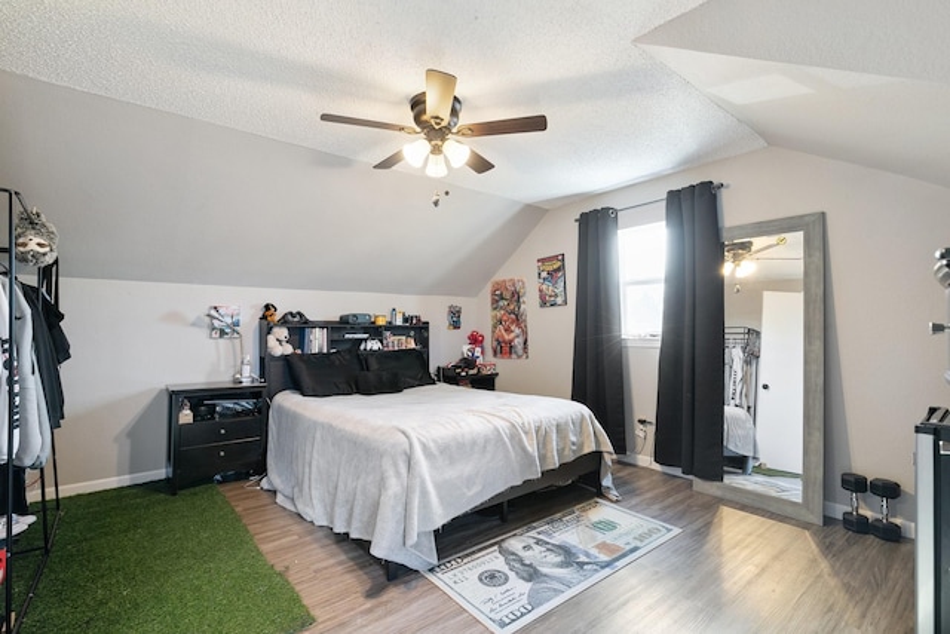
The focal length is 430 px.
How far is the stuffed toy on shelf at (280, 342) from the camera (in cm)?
394.2
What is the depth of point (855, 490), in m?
2.668
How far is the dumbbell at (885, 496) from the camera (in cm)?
255.9
